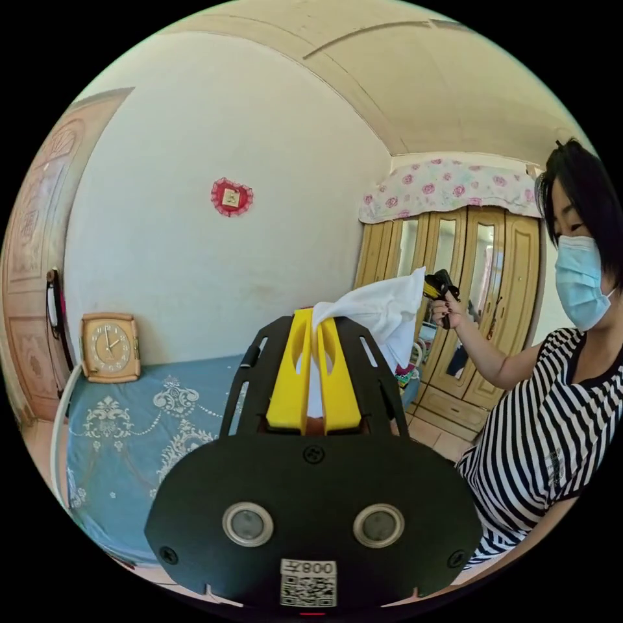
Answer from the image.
How far does the camera sit from the surface at (x=455, y=390)? Answer: approximately 1.29 metres
Estimate the true distance between the surface at (x=453, y=254) and the surface at (x=283, y=309). Answer: approximately 1.52 metres
Of the surface at (x=185, y=335) and the surface at (x=283, y=309), which is a longer way from the camera? Answer: the surface at (x=283, y=309)
Tell me how far it is between the surface at (x=455, y=390) and the surface at (x=355, y=211). Answer: approximately 2.06 metres
